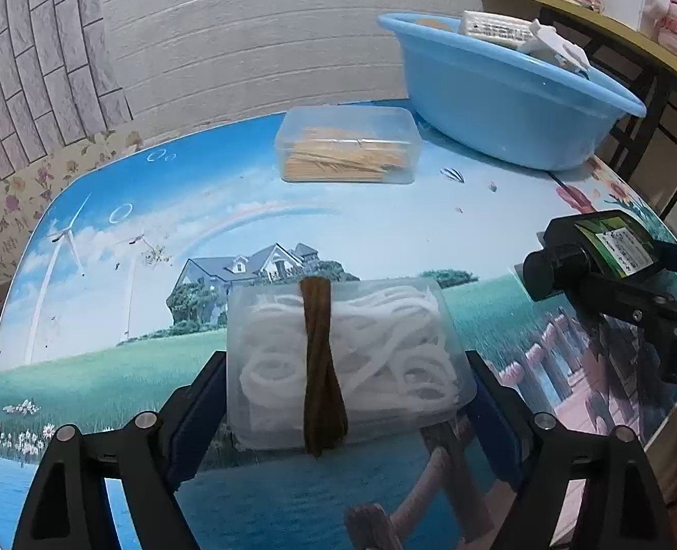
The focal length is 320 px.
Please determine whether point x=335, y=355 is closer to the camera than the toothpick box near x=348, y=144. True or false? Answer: true
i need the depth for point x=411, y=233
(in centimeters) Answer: about 16.7 cm
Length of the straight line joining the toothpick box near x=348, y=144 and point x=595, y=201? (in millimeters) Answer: about 211 mm
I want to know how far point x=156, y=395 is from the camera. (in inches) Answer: about 4.4 in
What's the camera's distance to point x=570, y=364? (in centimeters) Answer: about 11.4 cm
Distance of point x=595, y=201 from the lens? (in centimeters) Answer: about 19.4 cm
